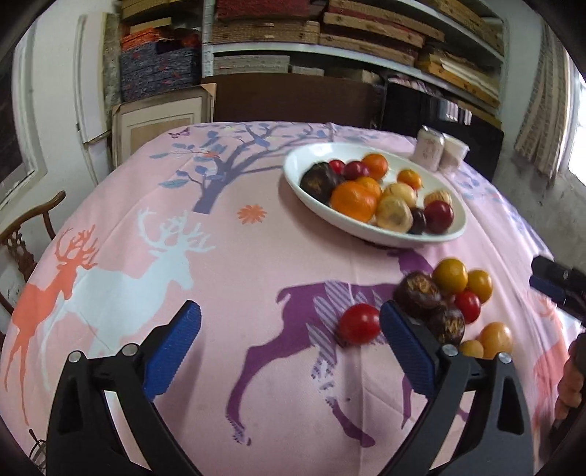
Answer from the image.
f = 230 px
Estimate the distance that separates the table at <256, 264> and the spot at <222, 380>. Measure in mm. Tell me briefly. Around 104 mm.
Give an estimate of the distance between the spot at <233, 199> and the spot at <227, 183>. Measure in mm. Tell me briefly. The distance is about 43 mm.
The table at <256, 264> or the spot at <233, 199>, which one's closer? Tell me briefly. That would be the table at <256, 264>.
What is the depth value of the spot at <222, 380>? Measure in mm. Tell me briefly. Looks like 120 mm.
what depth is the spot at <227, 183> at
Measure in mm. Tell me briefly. Around 295 mm.
